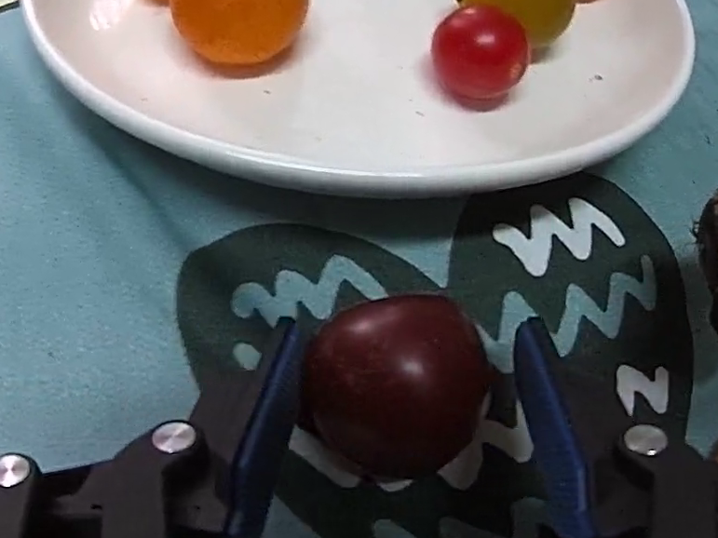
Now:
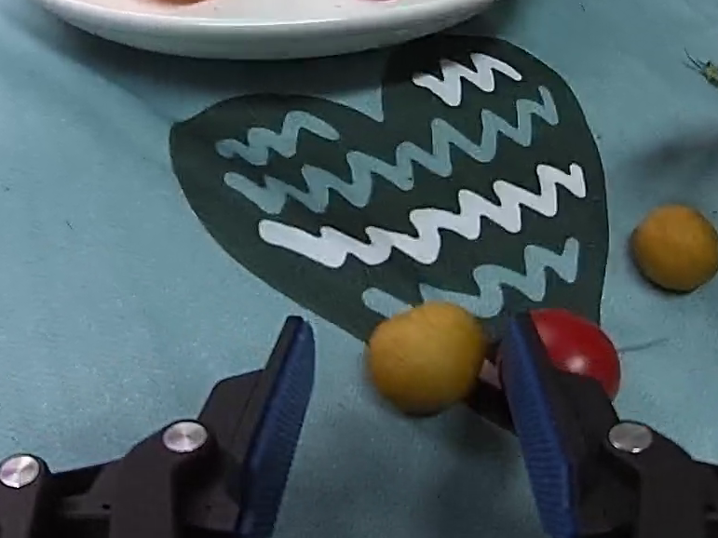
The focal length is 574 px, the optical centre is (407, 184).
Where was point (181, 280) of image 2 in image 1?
hidden
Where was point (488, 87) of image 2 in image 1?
[582, 253]
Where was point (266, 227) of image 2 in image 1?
hidden
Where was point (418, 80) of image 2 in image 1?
[500, 234]
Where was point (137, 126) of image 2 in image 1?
[143, 244]
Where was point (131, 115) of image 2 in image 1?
[139, 228]
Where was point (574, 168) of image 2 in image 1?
[660, 373]
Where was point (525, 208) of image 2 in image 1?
hidden
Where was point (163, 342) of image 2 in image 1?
hidden
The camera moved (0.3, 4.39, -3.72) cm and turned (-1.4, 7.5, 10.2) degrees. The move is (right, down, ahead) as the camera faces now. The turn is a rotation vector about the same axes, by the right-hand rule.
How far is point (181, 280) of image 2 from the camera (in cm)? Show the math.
Match in image 1: hidden, so can't triangulate
Depth by eye ≈ 14.2 cm
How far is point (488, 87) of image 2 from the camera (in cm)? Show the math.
Match in image 1: (582, 253)
Lens distortion: small
Without the rotation = (582, 253) rotated by (1.4, -7.5, -10.2) degrees = (510, 212)
Parallax in y = 212 - 87 = 125 px
Pixels from centre = 212 - 184 = 28 px
Depth = (focal length · move down - pixels from centre · move ahead) / parallax = (574 · 4.39 - 28 · (-3.72)) / 125 = (2519.86 - (-104.16)) / 125 = 2624.02 / 125 = 21.0 cm
